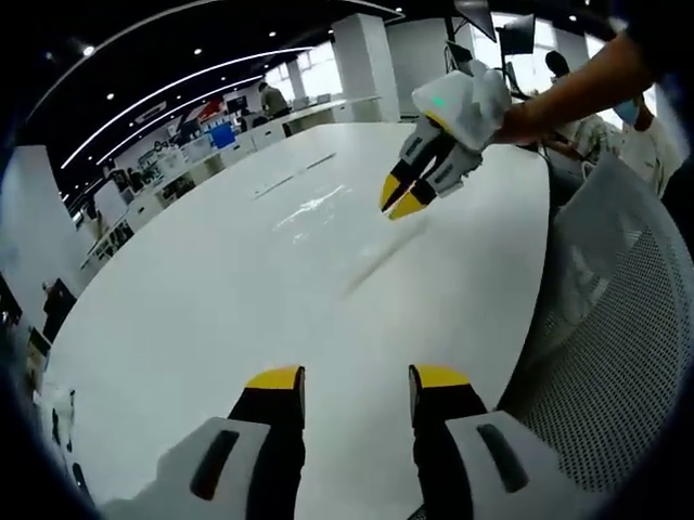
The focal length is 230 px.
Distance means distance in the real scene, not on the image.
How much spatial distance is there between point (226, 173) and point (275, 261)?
30.78 inches

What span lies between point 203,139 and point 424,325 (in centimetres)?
254.4

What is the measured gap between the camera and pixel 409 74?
352.2cm

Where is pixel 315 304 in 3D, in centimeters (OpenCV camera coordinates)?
(-4.3, 4.8, 25.3)

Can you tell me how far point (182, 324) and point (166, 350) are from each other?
0.05 m

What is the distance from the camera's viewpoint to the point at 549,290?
0.20m

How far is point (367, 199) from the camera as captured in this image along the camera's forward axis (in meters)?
0.40

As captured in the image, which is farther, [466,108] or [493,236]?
[493,236]

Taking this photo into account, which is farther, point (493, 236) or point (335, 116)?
point (335, 116)

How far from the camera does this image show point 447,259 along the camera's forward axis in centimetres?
26.3

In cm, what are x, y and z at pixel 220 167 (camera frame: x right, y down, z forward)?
(-138.9, -99.3, 197.1)

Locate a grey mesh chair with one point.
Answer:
(618, 325)

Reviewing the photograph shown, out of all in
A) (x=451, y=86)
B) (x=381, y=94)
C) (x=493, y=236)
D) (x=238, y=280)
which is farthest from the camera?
(x=381, y=94)

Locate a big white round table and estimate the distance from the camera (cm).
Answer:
(271, 282), 29.3 cm

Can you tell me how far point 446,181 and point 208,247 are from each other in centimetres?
43.7

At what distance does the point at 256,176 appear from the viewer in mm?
664

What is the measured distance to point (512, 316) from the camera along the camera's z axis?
0.616 ft

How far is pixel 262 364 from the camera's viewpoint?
8.11 inches

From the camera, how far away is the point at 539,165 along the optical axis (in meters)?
0.43
